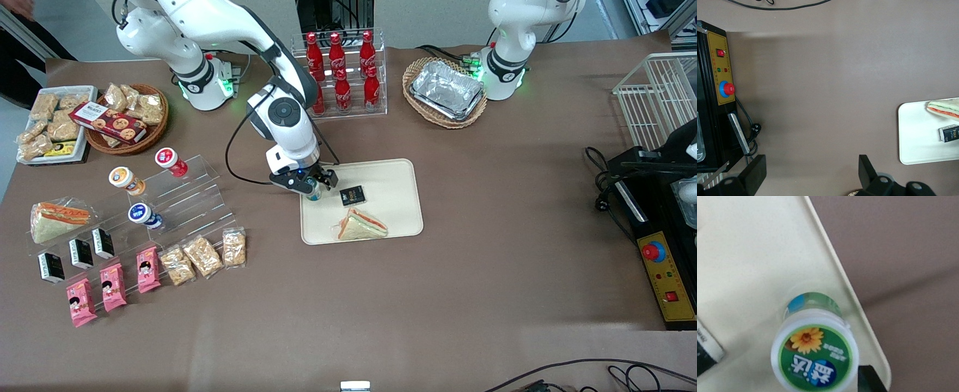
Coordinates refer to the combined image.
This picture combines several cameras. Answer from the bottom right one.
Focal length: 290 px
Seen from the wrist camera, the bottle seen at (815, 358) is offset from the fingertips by 0.9 inches to the right.
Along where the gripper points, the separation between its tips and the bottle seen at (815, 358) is 0.9 inches.
